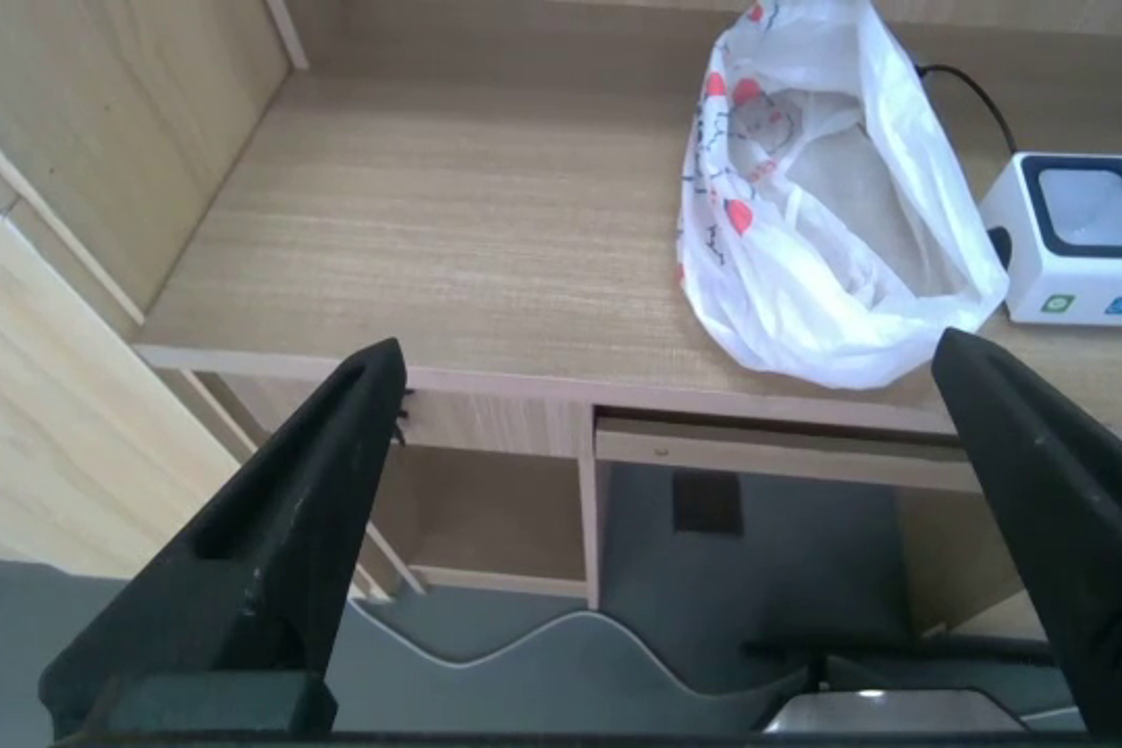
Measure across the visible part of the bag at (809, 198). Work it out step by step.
Actual size ≈ 20.4 cm
Edges: (679, 260), (944, 135)
Size in the image = sqrt((944 - 679)^2 + (260 - 135)^2) = 293 px
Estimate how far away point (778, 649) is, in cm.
103.3
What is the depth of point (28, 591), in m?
1.085
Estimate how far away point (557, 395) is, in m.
0.465
